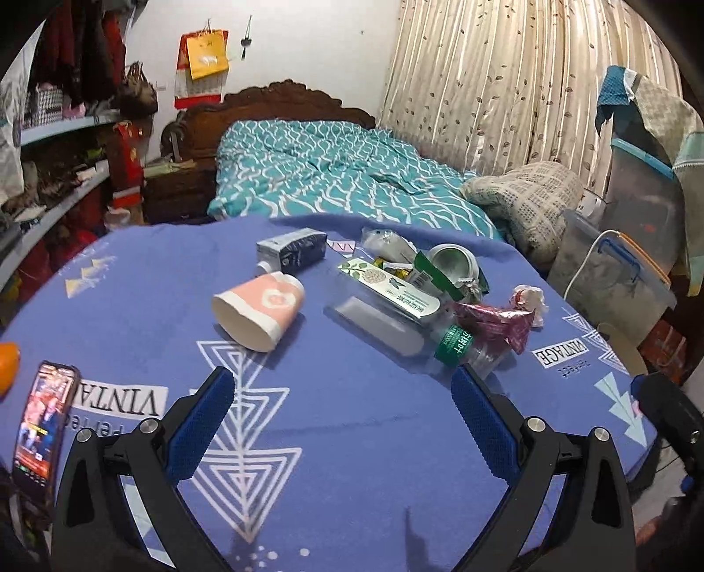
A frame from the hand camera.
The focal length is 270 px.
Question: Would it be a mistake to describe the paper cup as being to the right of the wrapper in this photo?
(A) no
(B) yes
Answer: B

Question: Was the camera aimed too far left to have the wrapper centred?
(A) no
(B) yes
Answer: B

